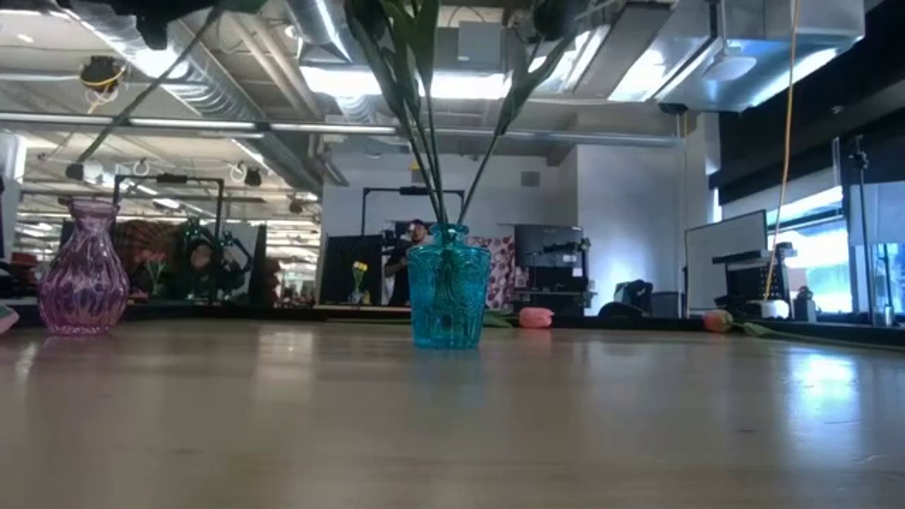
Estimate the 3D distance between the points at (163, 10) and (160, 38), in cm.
5.3
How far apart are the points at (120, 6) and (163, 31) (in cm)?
8.2
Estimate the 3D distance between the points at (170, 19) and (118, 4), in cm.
4.1
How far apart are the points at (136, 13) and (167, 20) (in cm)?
4.9
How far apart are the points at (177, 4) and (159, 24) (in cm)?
8.5
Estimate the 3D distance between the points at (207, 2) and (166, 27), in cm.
9.5
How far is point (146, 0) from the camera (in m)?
0.428
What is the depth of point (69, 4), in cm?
41.3
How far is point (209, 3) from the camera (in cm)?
44.4
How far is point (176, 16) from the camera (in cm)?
44.3
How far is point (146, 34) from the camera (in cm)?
46.5
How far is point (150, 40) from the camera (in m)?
0.475
